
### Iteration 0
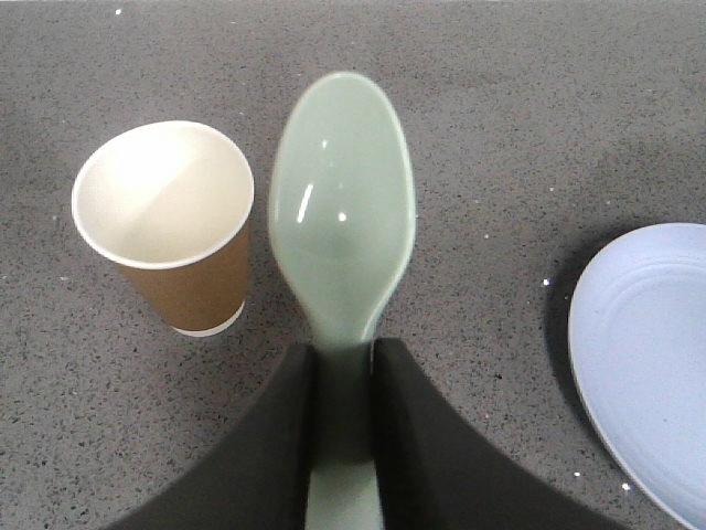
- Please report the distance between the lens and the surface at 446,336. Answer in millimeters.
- 377 millimetres
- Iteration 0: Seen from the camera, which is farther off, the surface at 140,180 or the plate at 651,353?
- The plate at 651,353

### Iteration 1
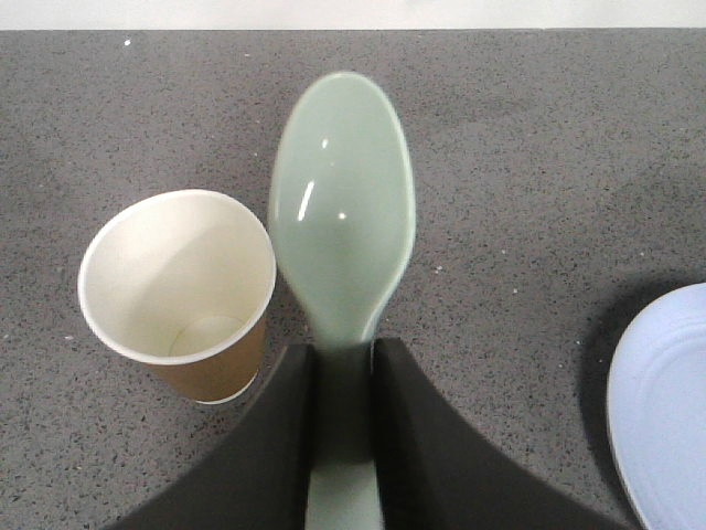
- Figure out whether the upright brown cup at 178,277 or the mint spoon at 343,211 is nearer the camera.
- The mint spoon
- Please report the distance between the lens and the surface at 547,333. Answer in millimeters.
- 382 millimetres
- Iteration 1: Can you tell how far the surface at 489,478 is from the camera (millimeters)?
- 69 millimetres
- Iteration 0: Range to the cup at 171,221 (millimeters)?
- 335 millimetres
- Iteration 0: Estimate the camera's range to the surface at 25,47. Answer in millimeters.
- 494 millimetres
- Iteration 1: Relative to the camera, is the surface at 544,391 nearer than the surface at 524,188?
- Yep
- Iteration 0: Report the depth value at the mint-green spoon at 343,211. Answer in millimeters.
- 125 millimetres
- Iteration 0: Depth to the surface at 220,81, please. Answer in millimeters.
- 488 millimetres
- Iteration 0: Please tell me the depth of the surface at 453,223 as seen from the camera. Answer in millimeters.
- 425 millimetres
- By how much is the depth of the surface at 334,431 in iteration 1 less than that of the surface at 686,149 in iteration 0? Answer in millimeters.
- 367 millimetres
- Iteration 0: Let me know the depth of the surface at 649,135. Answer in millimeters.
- 485 millimetres
